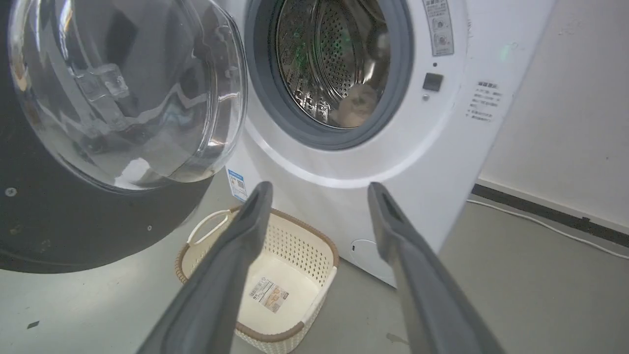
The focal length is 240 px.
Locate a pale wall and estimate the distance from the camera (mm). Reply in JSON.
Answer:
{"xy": [565, 98], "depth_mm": 610}

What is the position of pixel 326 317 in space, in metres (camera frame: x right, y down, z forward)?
(0.029, 0.317, 0.528)

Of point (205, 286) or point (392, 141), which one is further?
point (392, 141)

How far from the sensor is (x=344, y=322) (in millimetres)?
520

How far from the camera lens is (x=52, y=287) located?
56.1 cm

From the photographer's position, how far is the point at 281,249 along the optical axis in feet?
2.033

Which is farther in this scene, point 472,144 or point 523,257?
point 523,257

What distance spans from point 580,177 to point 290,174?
845mm

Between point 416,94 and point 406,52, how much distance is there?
6.0cm

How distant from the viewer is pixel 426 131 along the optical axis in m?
0.360

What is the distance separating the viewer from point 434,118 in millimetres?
345

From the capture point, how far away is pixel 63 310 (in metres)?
0.520

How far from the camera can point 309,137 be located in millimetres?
509

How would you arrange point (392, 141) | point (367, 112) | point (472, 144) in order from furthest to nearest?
point (367, 112) → point (392, 141) → point (472, 144)

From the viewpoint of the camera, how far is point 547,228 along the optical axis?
741 mm

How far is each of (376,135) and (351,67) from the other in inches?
17.45

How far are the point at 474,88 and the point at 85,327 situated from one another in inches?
33.54

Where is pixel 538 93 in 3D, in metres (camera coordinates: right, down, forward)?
(0.629, -0.227, 0.641)
